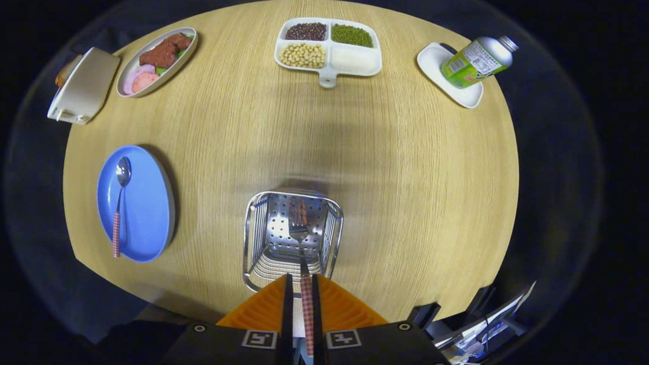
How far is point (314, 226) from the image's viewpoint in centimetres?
23.2

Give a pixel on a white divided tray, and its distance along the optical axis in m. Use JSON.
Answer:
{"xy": [329, 47], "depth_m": 0.238}

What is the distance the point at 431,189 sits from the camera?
0.849 feet

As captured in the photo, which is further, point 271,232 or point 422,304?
point 422,304

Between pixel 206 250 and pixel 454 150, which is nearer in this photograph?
pixel 206 250

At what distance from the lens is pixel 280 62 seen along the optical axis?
23.1 cm

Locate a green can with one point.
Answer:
(476, 60)

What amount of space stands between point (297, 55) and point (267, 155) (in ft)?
0.57

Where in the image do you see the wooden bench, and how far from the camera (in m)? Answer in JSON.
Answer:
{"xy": [397, 168], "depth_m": 0.255}

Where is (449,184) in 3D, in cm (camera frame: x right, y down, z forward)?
(18.4, 0.0, 26.1)

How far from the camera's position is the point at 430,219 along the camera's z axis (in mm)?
258

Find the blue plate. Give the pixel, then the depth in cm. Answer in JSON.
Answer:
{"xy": [147, 212], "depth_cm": 22.4}

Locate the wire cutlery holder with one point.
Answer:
(292, 237)

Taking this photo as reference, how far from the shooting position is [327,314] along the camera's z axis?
83 millimetres

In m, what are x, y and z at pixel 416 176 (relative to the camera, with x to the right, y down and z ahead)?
(0.125, -0.011, 0.257)

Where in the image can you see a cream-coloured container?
(84, 85)

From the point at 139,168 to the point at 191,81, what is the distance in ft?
0.59

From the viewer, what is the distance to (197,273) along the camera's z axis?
23.6 centimetres

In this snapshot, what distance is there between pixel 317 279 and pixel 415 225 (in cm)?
18.5

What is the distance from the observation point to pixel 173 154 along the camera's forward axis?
0.23 m

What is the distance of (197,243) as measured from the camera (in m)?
0.24

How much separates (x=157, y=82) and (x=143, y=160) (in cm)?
15.5
